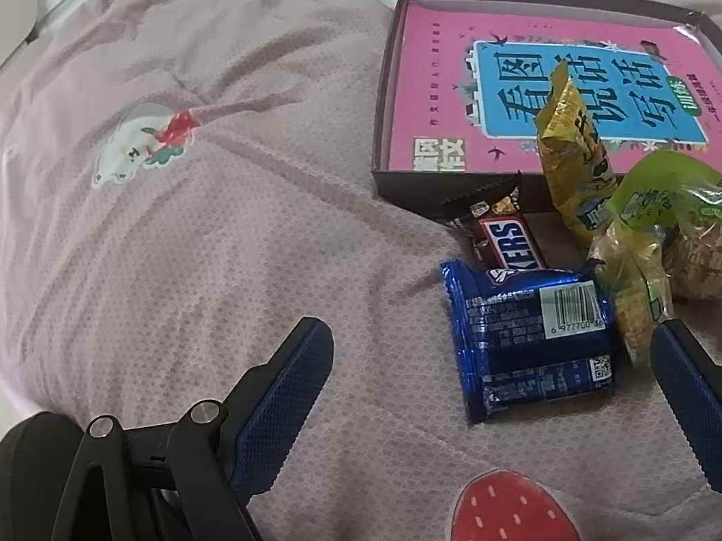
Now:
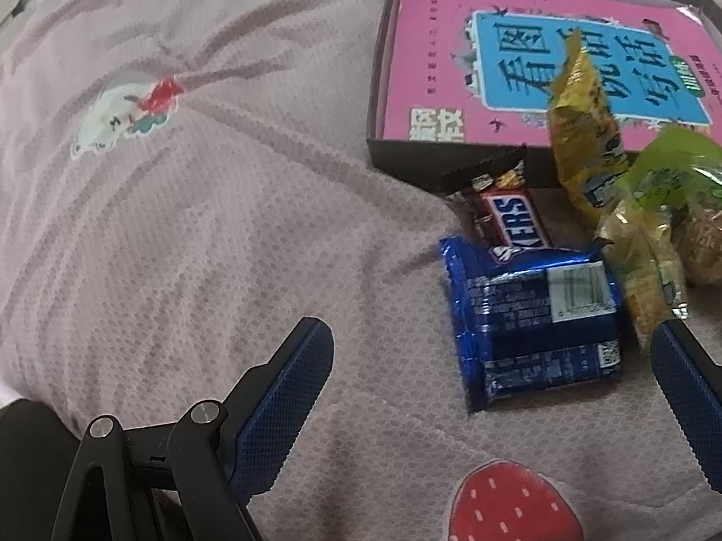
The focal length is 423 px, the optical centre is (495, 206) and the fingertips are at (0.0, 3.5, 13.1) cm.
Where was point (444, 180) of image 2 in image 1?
[445, 207]
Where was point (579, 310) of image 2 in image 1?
[571, 327]
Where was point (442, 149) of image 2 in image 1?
[443, 178]
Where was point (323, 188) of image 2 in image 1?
[332, 216]
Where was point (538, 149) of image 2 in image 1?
[532, 176]
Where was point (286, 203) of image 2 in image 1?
[298, 231]
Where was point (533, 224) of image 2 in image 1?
[528, 247]
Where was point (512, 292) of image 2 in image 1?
[506, 311]
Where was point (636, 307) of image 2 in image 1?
[625, 323]
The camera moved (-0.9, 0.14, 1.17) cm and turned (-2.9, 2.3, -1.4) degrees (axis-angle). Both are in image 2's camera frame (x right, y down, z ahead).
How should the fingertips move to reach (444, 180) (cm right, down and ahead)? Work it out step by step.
Match in image 1: (445, 207)
Lens distortion: small
Without the rotation = (445, 207) rotated by (2.9, -2.3, 1.4) degrees = (428, 184)
Shift in x = 428 - 444 = -16 px
Pixels from centre = 428 - 495 = -67 px
Depth = (focal length * move right - pixels from centre * move ahead) / shift = (423 * (-0.9) - (-67) * 1.17) / (-16) = (-380.7 - (-78.39)) / (-16) = -302.31 / (-16) = 18.9 cm
Right of the camera = (x - centre x) * depth / focal length = (444 - 495) * 18.9 / 423 = -2.3 cm
Down from the camera = (y - centre y) * depth / focal length = (180 - 206) * 18.9 / 423 = -1.2 cm
From the fingertips = (right, down, depth) - fingertips = (-2.3, -1.2, 18.9) - (0.0, 3.5, 13.1) = (-2.3, -4.7, 5.8) cm
Between the fingers? no
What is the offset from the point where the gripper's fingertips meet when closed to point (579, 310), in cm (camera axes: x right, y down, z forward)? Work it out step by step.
Match in image 1: (571, 327)
Lens distortion: small
Without the rotation = (571, 327) rotated by (2.9, -2.3, 1.4) degrees = (550, 305)
Shift in x = 550 - 579 = -29 px
Pixels from centre = 550 - 495 = 55 px
Depth = (focal length * move right - pixels from centre * move ahead) / shift = (423 * (-0.9) - 55 * 1.17) / (-29) = (-380.7 - 64.35) / (-29) = -445.05 / (-29) = 15.3 cm
Right of the camera ≈ 3.1 cm
Down from the camera ≈ 3.9 cm
From the fingertips = (right, down, depth) - fingertips = (3.1, 3.9, 15.3) - (0.0, 3.5, 13.1) = (3.1, 0.4, 2.2) cm
Between the fingers? no
